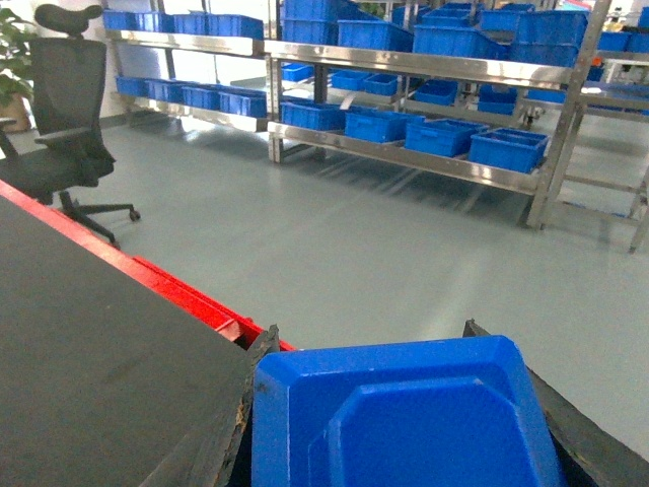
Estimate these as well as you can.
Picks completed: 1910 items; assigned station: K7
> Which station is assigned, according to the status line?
The assigned station is K7.
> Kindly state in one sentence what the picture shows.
The picture shows a blue object at a gripper in the foreground, with an office chair and metal shelves of blue containers in the background.
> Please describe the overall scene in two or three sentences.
The view shows an indoor space with a smooth grey floor and metal shelving that holds many blue plastic containers. A dark surface with a red edge lies at the lower left, and a black office chair with a headrest stands beyond it. In the foreground, a bright blue object is positioned between dark gripper parts.
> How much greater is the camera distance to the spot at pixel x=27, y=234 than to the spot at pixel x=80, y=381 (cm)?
In this image, the spot at pixel x=27, y=234 is behind the spot at pixel x=80, y=381 by roughly 25.6 centimeters.
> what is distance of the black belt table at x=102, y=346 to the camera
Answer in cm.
From the viewpoint of this photo, the black belt table at x=102, y=346 is 44.9 centimeters away.
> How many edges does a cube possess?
A cube possesses twelve edges.
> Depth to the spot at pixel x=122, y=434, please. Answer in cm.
Looking through the camera, the spot at pixel x=122, y=434 is about 35.8 centimeters away.
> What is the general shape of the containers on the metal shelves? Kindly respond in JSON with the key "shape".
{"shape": "rectangular"}
